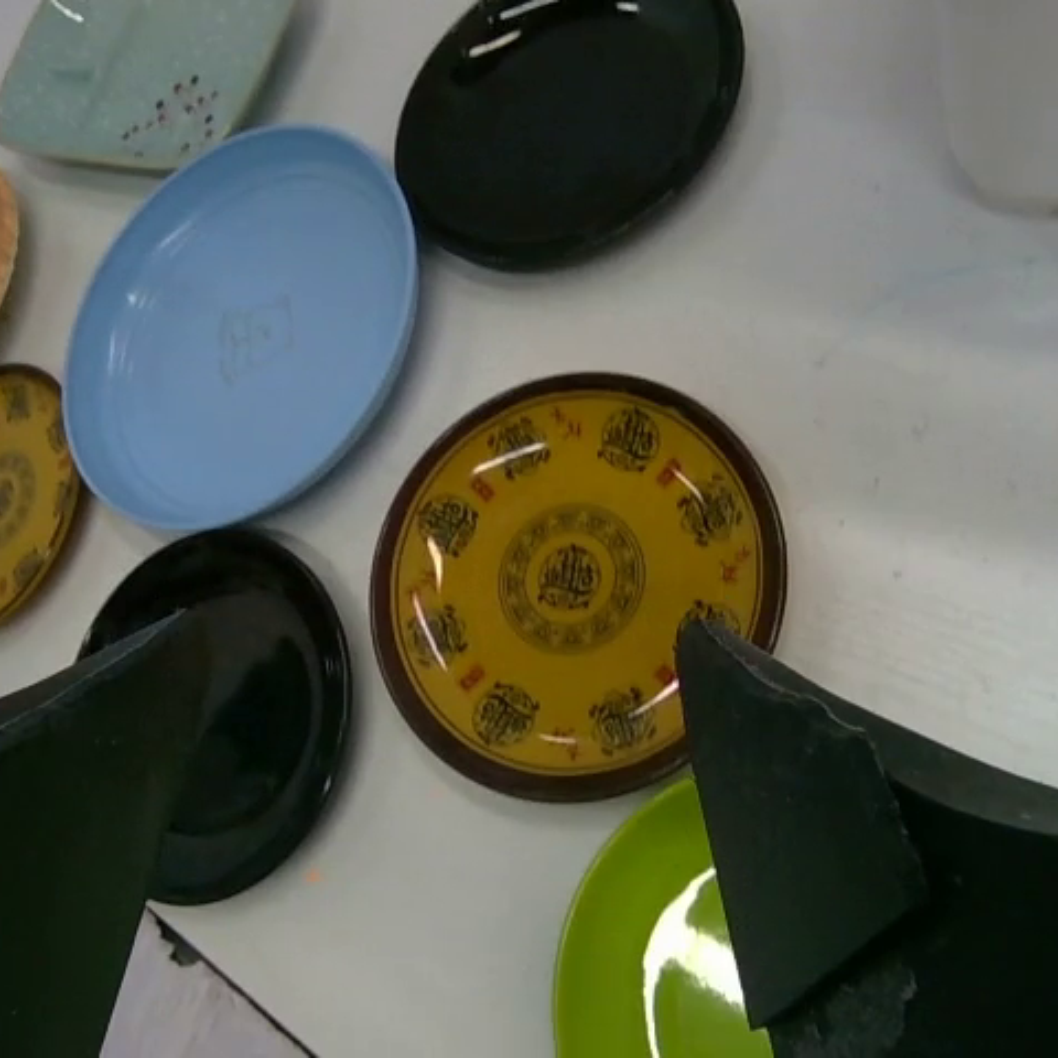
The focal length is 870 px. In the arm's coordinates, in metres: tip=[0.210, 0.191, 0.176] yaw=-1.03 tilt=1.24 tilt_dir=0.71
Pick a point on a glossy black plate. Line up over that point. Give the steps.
Glossy black plate: pixel (261, 781)
Going straight down, the gripper lands at: (664, 727)
Offset right in the picture ≈ -0.163 m
Offset up in the picture ≈ -0.015 m
Picture right, in the arm's axes = (cos(yaw), sin(yaw)) = (cos(-1.03), sin(-1.03)) = (0.515, -0.857)
Picture up, in the arm's axes = (-sin(yaw), cos(yaw)) = (0.857, 0.515)
Move = offset right × picture right + offset up × picture up = -0.163 × (0.515, -0.857) + (-0.015) × (0.857, 0.515) = (-0.097, 0.132) m
Target = tip + move = (0.210, 0.191) + (-0.097, 0.132) = (0.113, 0.323) m
Length of the move = √((-0.097)² + 0.132²) = 0.164 m
Already lined up (within 0.02 m)? 0.164 ≥ 0.02, so no
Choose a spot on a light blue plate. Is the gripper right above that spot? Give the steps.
Light blue plate: pixel (241, 336)
Going straight down, the gripper lands at: (664, 727)
Offset right in the picture ≈ -0.193 m
Offset up in the picture ≈ 0.192 m
Picture right, in the arm's axes = (cos(yaw), sin(yaw)) = (cos(-1.03), sin(-1.03)) = (0.515, -0.857)
Picture up, in the arm's axes = (-sin(yaw), cos(yaw)) = (0.857, 0.515)
Move = offset right × picture right + offset up × picture up = -0.193 × (0.515, -0.857) + 0.192 × (0.857, 0.515) = (0.065, 0.264) m
Target = tip + move = (0.210, 0.191) + (0.065, 0.264) = (0.275, 0.455) m
Length of the move = √(0.065² + 0.264²) = 0.272 m
Lined up (within 0.02 m)? 0.272 ≥ 0.02, so no
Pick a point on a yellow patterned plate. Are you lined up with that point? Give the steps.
Yellow patterned plate: pixel (589, 512)
Going straight down, the gripper lands at: (664, 727)
Offset right in the picture ≈ -0.024 m
Offset up in the picture ≈ 0.077 m
Picture right, in the arm's axes = (cos(yaw), sin(yaw)) = (cos(-1.03), sin(-1.03)) = (0.515, -0.857)
Picture up, in the arm's axes = (-sin(yaw), cos(yaw)) = (0.857, 0.515)
Move = offset right × picture right + offset up × picture up = -0.024 × (0.515, -0.857) + 0.077 × (0.857, 0.515) = (0.054, 0.060) m
Target = tip + move = (0.210, 0.191) + (0.054, 0.060) = (0.264, 0.251) m
Length of the move = √(0.054² + 0.060²) = 0.081 m
Lined up (within 0.02 m)? 0.081 ≥ 0.02, so no
